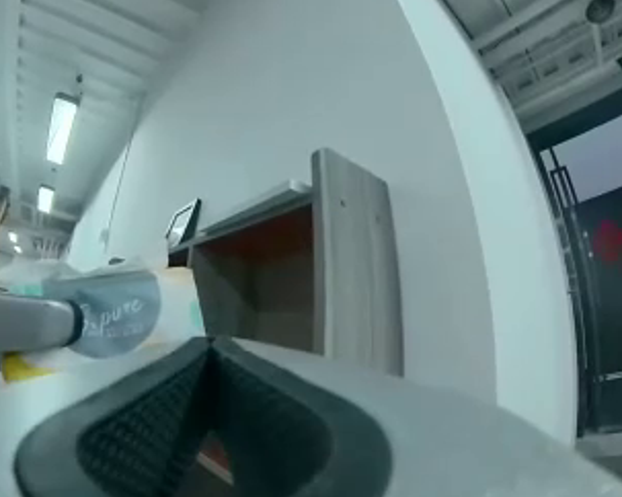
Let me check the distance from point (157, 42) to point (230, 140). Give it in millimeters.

approx 1658 mm

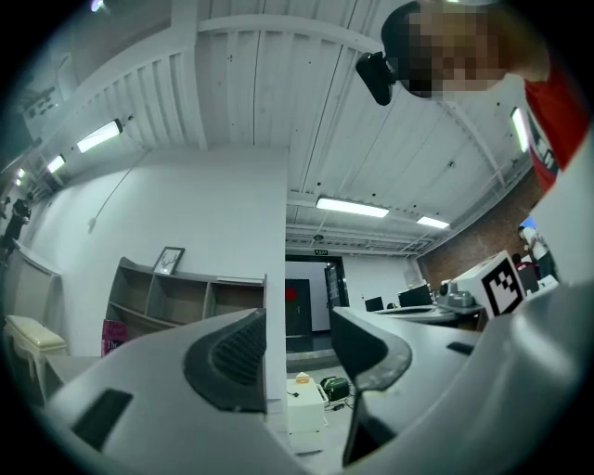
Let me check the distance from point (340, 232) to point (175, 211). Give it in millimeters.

approx 2665 mm

